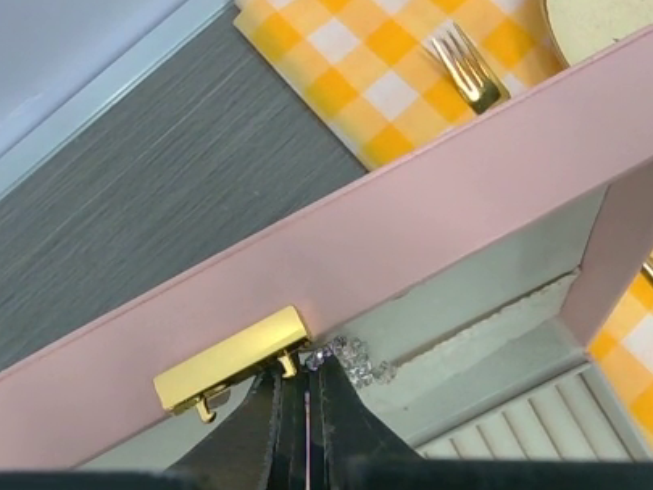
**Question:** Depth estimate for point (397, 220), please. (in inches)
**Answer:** 5 inches

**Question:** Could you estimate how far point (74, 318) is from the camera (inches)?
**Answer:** 15 inches

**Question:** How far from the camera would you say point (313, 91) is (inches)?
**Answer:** 16 inches

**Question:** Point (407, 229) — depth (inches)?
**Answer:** 5 inches

